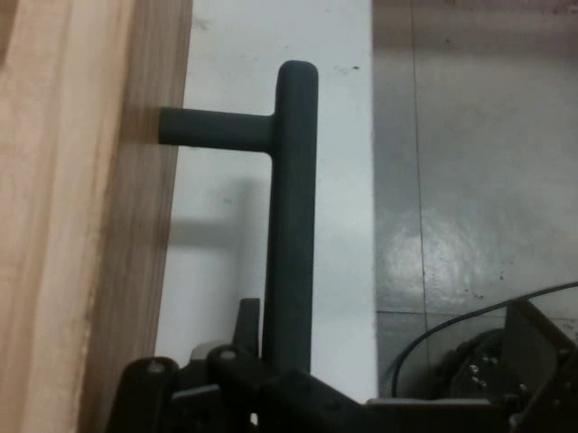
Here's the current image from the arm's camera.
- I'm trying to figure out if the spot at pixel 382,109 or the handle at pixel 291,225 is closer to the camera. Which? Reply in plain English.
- The handle at pixel 291,225.
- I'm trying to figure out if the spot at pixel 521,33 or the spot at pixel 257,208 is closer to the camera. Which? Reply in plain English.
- The spot at pixel 257,208.
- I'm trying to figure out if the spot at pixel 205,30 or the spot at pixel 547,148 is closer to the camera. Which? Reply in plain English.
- The spot at pixel 205,30.
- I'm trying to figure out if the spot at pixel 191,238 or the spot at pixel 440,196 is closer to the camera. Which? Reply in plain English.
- The spot at pixel 191,238.
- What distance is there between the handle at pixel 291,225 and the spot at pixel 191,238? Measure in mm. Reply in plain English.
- 102 millimetres or so.
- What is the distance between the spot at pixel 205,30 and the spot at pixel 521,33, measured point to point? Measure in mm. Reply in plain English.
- Just about 998 millimetres.
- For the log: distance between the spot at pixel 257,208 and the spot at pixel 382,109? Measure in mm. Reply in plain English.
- Close to 810 millimetres.
